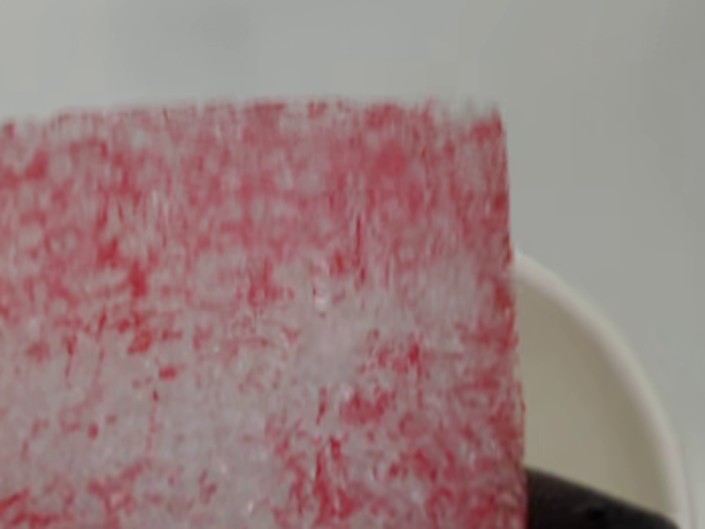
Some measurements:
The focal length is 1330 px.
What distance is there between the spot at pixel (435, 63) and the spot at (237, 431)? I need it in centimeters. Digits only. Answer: 19.0
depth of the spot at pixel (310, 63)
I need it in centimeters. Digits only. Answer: 27.3
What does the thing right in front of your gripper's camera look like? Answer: A mottled, rough-textured block or cloth
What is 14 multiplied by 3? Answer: 42
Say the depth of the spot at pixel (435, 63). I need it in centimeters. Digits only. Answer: 27.2
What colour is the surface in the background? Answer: Light grey
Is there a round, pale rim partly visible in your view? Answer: Yes, part of a round, pale rim is visible.
